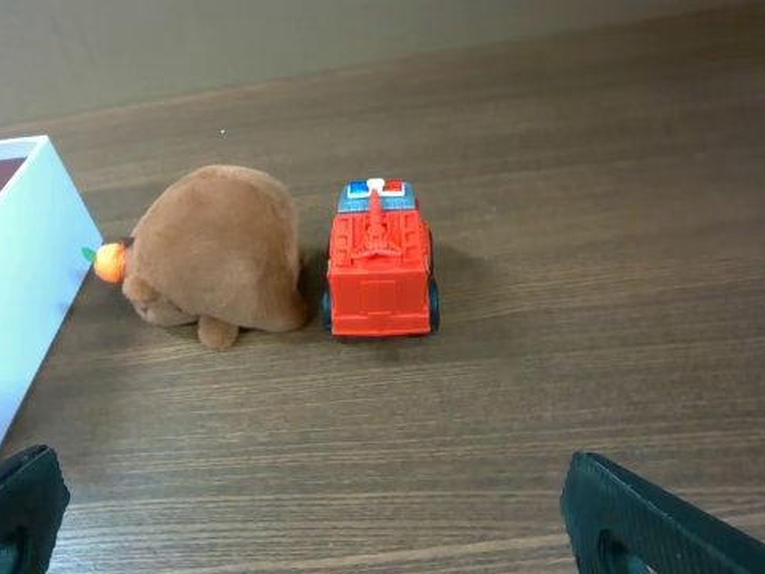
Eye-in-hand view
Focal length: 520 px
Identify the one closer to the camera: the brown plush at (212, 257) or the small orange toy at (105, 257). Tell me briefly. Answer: Looks like the brown plush.
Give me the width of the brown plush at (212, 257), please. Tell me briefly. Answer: About 3.8 inches across.
